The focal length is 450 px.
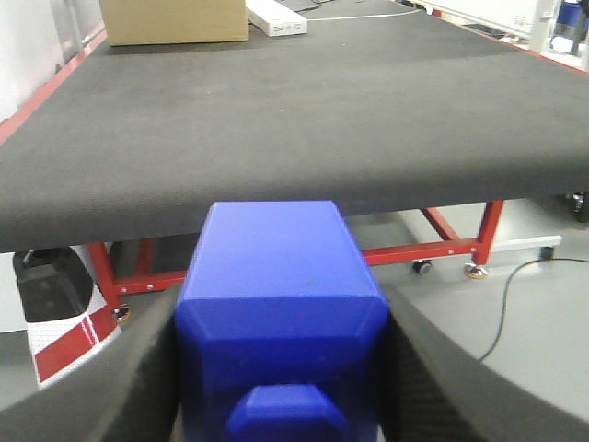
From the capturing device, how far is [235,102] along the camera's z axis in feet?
3.245

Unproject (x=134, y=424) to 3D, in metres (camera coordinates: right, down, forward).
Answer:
(-0.023, 0.035, 0.072)

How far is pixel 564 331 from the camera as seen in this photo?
1.371 meters

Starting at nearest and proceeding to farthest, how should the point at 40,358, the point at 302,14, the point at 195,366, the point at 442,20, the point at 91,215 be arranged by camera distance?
1. the point at 195,366
2. the point at 91,215
3. the point at 40,358
4. the point at 442,20
5. the point at 302,14

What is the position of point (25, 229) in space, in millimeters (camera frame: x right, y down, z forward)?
(-382, 42, 676)

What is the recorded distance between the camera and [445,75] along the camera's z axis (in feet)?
3.652

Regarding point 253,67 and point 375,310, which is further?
point 253,67

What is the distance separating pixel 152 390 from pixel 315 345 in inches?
1.23

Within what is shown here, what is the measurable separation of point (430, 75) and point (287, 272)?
1122 millimetres

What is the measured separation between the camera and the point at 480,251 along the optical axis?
1.637 meters

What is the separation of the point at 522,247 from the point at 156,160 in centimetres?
147.7

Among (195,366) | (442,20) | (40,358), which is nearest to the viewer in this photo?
(195,366)

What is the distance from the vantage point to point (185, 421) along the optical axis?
98 mm

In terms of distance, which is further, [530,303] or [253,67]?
[530,303]

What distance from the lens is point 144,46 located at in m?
1.504

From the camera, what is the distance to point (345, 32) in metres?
1.613

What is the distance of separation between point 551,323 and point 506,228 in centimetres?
49.6

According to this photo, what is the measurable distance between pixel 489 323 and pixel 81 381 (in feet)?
5.032

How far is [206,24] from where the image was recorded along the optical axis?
149.3cm

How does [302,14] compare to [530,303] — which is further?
[302,14]

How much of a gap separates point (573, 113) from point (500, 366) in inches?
29.51

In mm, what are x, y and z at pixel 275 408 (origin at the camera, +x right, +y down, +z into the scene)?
(-2, 37, 81)

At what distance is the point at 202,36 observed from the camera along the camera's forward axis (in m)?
1.511
